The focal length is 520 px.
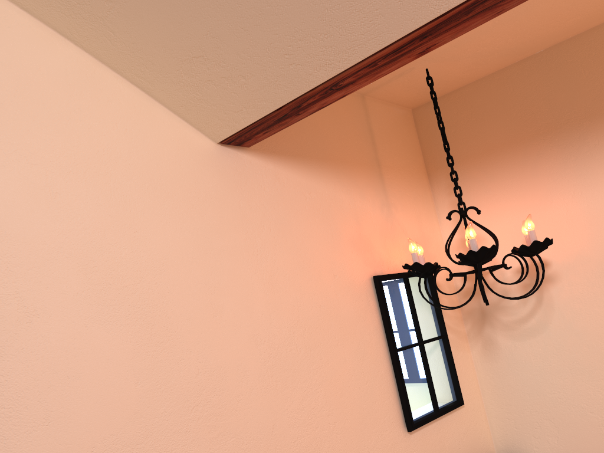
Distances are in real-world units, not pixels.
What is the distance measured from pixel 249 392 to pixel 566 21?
1.90 meters

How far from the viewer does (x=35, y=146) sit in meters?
1.34

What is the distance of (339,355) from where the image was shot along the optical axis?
1.94 meters

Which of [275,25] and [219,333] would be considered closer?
[275,25]

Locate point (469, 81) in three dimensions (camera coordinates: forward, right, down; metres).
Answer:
(2.55, 0.82, -0.81)

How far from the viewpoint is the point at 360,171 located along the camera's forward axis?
232 cm

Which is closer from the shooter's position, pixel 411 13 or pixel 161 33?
pixel 411 13

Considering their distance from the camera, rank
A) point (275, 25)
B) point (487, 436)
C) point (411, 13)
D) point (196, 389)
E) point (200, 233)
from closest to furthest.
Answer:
1. point (411, 13)
2. point (275, 25)
3. point (196, 389)
4. point (200, 233)
5. point (487, 436)

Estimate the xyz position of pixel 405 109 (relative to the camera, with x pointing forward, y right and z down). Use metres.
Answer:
(2.76, 0.55, -0.73)

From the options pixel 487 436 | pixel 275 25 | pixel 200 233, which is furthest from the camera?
pixel 487 436

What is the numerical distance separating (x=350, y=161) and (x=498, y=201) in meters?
0.76

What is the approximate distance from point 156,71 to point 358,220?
104cm

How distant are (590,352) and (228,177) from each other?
1.69 metres

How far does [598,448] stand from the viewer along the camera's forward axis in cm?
223

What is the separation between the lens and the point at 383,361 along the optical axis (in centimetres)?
211

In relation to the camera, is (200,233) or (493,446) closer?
(200,233)

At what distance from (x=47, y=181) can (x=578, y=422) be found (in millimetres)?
2282

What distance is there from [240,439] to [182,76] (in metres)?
1.09

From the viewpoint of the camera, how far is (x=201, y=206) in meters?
1.66

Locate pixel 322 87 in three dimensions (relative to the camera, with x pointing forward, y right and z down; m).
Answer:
(1.46, 0.06, -0.45)

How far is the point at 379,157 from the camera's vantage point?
8.08ft

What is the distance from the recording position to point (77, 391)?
127 cm

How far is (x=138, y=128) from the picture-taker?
62.0 inches
